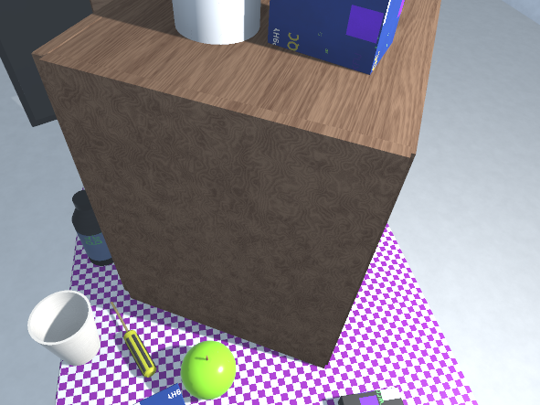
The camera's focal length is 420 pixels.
From the camera's viewpoint, the farther of the screwdriver at column 137, row 349 and point column 36, row 243 is point column 36, row 243.
From the lens, the cup at column 63, row 324 is about 22.8 inches away.
Of point column 19, row 227 and point column 106, row 249, the more remote from the camera is point column 19, row 227.
